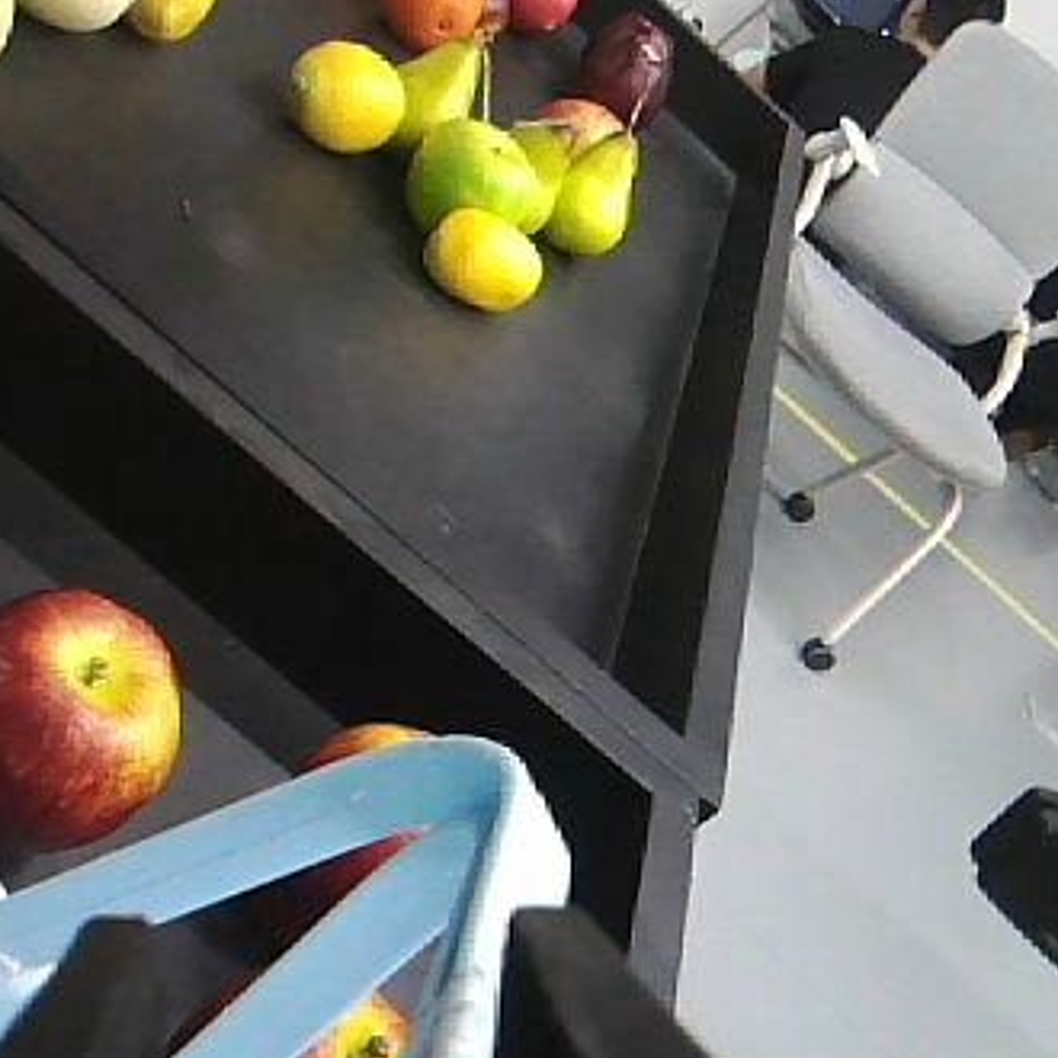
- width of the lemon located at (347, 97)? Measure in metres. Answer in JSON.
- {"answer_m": 0.07}
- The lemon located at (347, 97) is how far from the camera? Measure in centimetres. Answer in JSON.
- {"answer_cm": 99}
